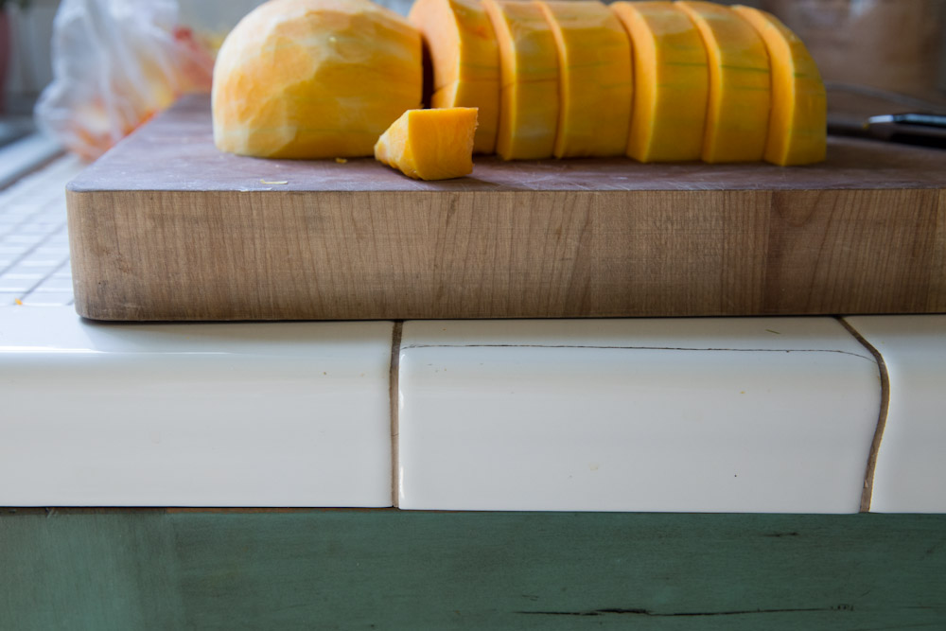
Prompt: Determine the length of the small squash cube. I need it in cm. No need to be exact.
Response: It comes to about 3 cm.

Prompt: Length of the white ceramic tile at pixel (637, 416) (cm)? No need to be exact.
Response: My estimate is 15 cm.

